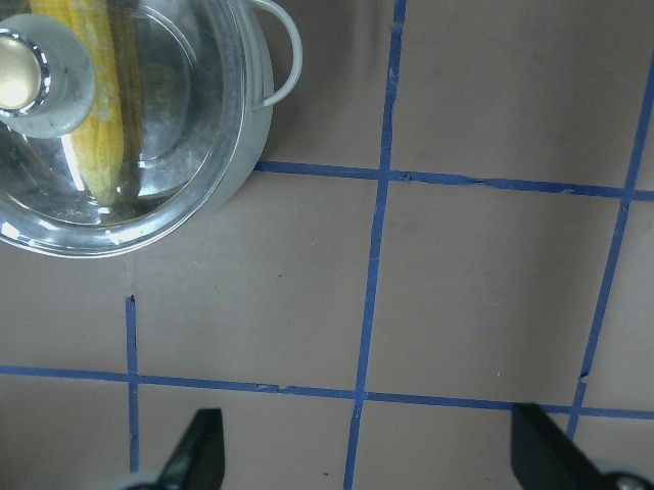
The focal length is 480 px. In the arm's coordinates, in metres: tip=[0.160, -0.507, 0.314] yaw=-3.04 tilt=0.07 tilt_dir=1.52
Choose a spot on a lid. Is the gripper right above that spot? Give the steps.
Lid: at (124, 91)
Going straight down, the gripper lands at: (345, 244)
Error right in the picture ~ -0.169 m
Error up in the picture ~ 0.140 m
Picture right, in the arm's axes = (cos(yaw), sin(yaw)) = (cos(-3.04), sin(-3.04)) = (-0.995, -0.101)
Picture up, in the arm's axes = (-sin(yaw), cos(yaw)) = (0.101, -0.995)
Move = error right * picture right + error up * picture up = -0.169 * (-0.995, -0.101) + 0.140 * (0.101, -0.995) = (0.182, -0.122) m
New position = tip + move = (0.160, -0.507) + (0.182, -0.122) = (0.342, -0.629) m
Distance to move = sqrt(0.182**2 + (-0.122)**2) = 0.219 m
Lined up (within 0.02 m)? 0.219 >= 0.02, so no
